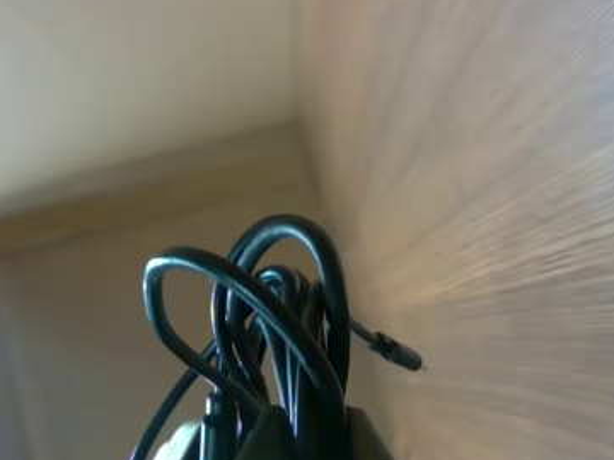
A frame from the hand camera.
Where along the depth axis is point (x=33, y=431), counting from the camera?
38 inches
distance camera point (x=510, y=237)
11 inches
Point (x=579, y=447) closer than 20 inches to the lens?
Yes
